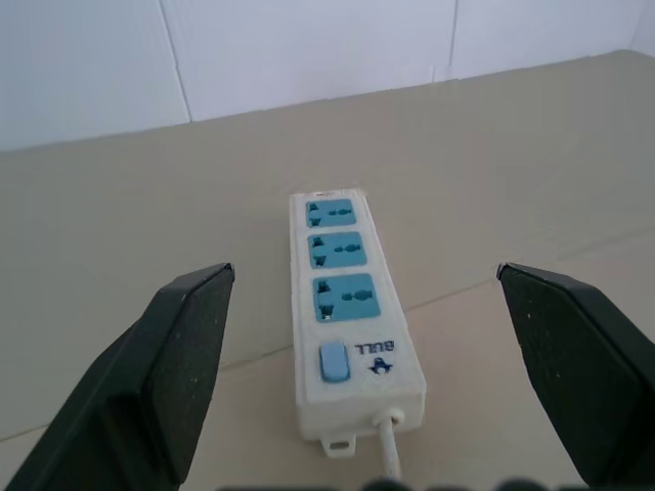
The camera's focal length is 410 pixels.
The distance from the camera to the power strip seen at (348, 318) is 19cm.
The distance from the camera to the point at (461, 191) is 35cm.
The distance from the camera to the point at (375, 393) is 16cm.
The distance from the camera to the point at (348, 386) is 16cm.
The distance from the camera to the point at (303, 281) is 21cm.
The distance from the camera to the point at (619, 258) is 28cm.
